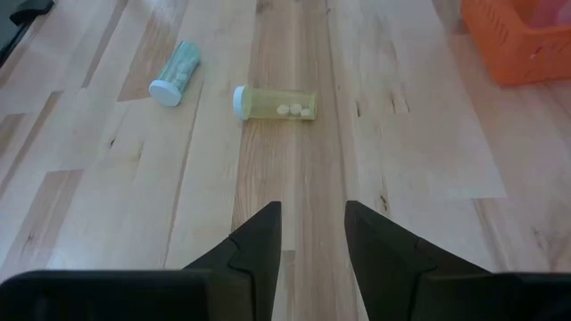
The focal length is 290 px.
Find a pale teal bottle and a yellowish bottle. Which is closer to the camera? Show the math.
Pale teal bottle: pixel (174, 73), depth ≈ 26.4 cm
Yellowish bottle: pixel (274, 102), depth ≈ 23.8 cm
Compare the depths: 23.8 < 26.4
Closer to the camera: yellowish bottle
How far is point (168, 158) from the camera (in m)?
0.236
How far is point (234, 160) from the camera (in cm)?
22.3
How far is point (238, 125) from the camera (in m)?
0.240
